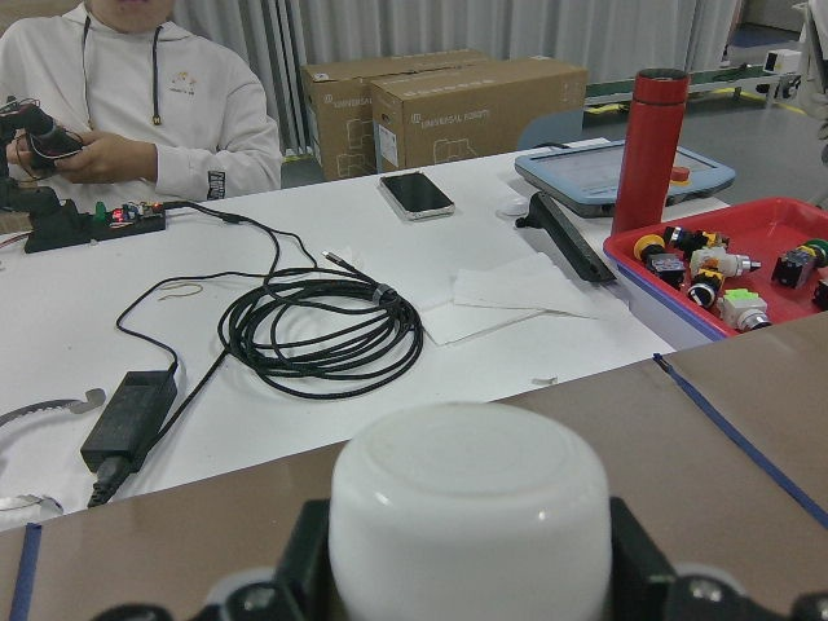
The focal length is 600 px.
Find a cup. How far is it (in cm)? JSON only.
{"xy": [470, 507], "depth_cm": 10.6}
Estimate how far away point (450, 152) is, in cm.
262.6
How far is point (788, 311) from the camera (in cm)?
67.2
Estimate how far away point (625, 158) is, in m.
0.785
